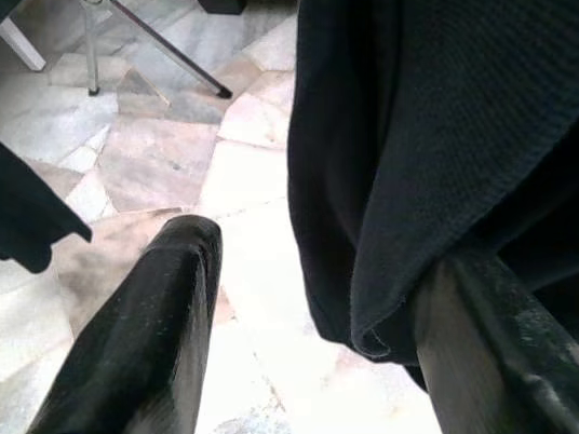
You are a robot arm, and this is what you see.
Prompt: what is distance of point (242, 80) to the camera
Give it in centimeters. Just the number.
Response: 110.0

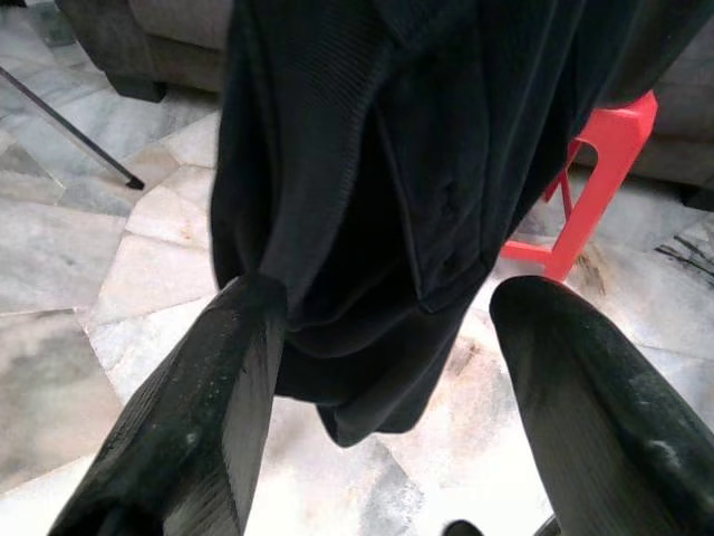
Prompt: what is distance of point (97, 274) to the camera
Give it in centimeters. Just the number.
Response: 89.4

